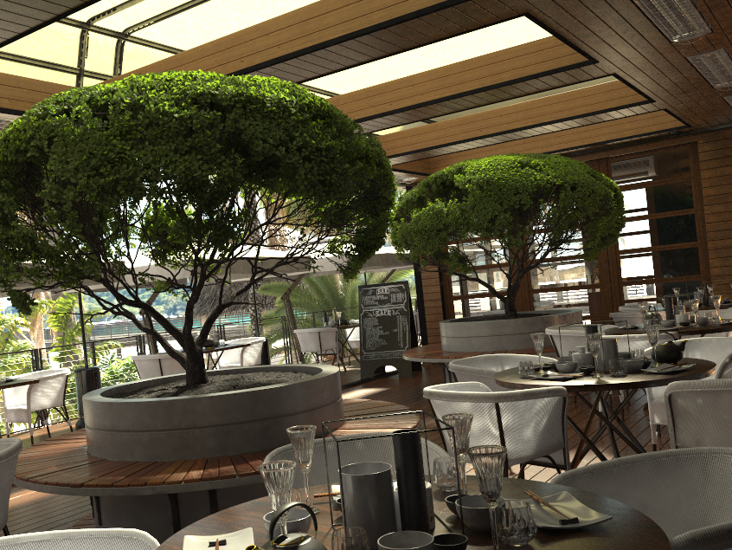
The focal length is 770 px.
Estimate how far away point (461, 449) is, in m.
1.974
